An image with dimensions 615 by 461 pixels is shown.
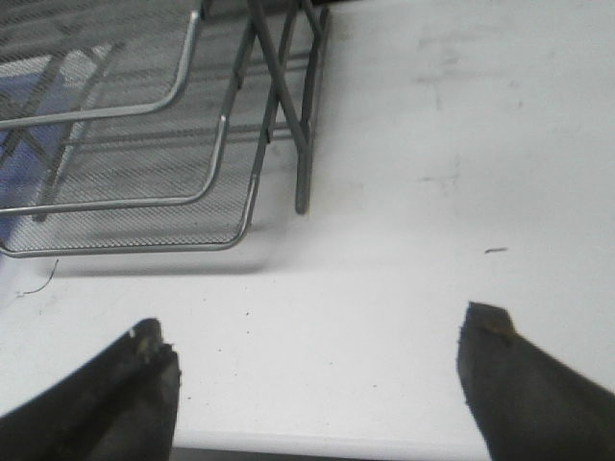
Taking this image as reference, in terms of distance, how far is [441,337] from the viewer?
320 mm

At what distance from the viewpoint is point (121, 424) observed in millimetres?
88

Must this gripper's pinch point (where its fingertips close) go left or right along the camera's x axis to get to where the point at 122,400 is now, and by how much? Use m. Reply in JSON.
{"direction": "left", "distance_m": 0.037}

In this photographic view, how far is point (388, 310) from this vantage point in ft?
1.115

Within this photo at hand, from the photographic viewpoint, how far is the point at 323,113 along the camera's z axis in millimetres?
462

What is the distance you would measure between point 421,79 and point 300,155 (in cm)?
14.0

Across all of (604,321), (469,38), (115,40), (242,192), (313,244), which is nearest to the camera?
(604,321)

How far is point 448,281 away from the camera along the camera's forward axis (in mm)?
340

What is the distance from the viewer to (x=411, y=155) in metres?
0.407

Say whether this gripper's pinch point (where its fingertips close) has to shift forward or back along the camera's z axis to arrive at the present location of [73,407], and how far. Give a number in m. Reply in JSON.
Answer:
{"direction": "back", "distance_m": 0.041}

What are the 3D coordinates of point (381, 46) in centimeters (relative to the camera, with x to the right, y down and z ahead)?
(7.9, -17.8, 48.9)

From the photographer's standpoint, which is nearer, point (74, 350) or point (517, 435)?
point (517, 435)

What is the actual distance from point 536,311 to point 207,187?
230mm

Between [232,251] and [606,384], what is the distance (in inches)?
10.96

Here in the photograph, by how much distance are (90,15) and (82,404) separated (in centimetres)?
36.0

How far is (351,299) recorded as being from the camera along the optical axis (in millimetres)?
352

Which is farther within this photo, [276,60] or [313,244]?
[313,244]

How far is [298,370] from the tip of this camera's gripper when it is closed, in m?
0.230

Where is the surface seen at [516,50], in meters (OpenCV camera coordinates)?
(0.194, -0.155, 0.437)

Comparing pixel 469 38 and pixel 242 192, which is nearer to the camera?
pixel 242 192

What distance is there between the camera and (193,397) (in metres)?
0.345

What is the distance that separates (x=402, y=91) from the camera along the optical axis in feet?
1.469

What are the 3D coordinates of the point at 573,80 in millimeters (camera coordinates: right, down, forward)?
(227, -117, 403)

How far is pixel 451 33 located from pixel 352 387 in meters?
0.353

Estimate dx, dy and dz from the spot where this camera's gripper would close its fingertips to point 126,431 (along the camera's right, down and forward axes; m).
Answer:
(-0.036, 0.008, -0.027)

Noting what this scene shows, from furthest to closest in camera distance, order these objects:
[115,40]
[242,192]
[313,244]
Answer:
1. [242,192]
2. [313,244]
3. [115,40]

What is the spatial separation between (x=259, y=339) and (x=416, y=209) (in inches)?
6.23
